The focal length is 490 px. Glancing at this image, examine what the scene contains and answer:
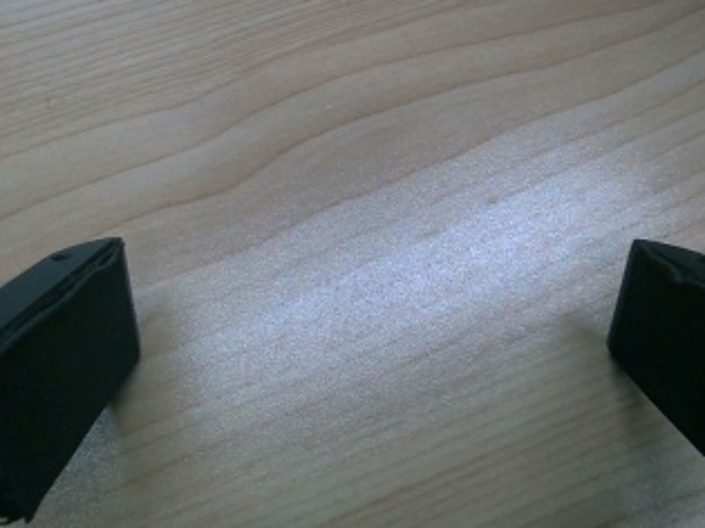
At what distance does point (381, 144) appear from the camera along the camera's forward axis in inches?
4.66

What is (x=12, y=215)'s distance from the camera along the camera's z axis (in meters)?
0.107

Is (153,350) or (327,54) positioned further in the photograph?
(327,54)

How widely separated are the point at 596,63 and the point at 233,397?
12.4 centimetres

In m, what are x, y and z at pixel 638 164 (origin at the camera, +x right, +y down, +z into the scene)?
(0.070, -0.024, 0.119)

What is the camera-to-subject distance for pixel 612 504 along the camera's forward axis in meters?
0.090

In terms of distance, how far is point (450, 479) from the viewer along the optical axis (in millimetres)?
90

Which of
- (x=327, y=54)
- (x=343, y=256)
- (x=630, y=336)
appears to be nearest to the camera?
(x=630, y=336)

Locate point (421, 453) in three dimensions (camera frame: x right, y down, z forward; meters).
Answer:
(0.013, 0.036, 0.092)

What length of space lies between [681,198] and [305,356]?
0.095m

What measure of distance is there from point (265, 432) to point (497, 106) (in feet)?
0.314

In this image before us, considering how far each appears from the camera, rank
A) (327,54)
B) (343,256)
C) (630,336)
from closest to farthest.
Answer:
(630,336) < (343,256) < (327,54)

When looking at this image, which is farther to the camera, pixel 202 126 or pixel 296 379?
pixel 202 126

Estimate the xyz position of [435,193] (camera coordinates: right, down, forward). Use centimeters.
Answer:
(1.9, -1.6, 11.4)

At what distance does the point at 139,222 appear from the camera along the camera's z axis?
10.8 centimetres

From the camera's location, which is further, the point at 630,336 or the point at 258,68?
the point at 258,68

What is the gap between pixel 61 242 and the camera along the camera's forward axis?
105mm

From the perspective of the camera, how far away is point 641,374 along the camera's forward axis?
0.083 metres

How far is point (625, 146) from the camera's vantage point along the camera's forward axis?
0.396 feet

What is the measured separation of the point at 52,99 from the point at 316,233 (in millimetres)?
77

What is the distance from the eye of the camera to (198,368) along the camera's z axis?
9.6cm

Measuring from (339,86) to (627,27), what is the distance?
84 millimetres
